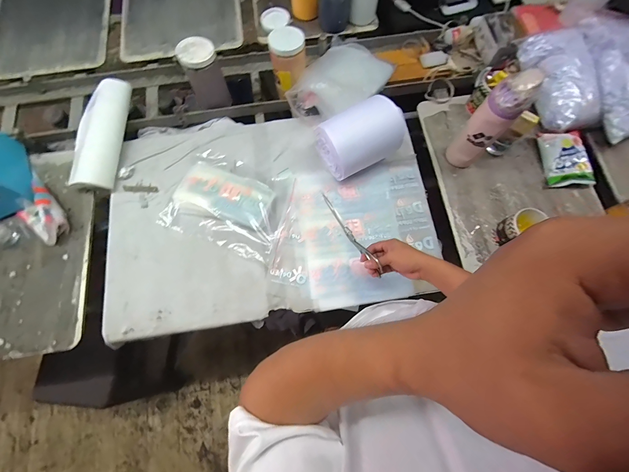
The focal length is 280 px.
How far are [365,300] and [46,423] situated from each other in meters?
1.693

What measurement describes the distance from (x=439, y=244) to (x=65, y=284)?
96.6 centimetres

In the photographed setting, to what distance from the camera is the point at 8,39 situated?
952mm

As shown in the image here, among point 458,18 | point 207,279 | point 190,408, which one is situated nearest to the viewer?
point 207,279

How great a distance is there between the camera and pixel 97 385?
0.948m

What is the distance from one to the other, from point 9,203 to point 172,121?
0.473 meters

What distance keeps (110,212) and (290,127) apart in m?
0.554

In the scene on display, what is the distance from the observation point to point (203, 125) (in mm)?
885

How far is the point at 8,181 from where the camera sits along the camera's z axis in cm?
72.4

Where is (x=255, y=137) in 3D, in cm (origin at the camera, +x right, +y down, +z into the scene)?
(-17.4, -28.9, 83.1)

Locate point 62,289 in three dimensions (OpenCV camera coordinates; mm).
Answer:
(-640, 136, 716)

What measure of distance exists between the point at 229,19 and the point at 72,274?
928 millimetres

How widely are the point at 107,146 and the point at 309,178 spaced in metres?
0.554

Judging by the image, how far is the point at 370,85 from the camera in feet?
2.625

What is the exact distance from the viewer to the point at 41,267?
28.71 inches

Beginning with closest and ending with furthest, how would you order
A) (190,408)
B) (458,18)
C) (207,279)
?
(207,279), (458,18), (190,408)

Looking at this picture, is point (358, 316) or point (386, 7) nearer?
point (358, 316)

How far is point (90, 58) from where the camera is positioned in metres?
0.927

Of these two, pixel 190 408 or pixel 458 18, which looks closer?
pixel 458 18

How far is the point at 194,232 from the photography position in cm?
74.3

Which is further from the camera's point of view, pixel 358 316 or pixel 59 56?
pixel 59 56

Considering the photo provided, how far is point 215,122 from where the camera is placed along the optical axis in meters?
0.883

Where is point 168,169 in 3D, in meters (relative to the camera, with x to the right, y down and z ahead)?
(-0.412, -0.188, 0.796)
